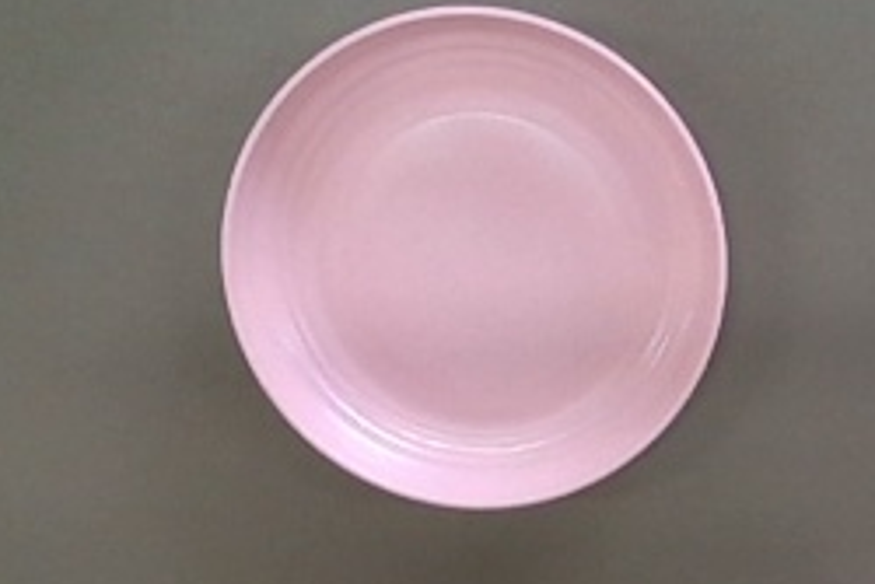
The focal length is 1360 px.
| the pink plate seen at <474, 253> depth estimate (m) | 0.554 |
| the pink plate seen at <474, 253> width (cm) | 20.0 |
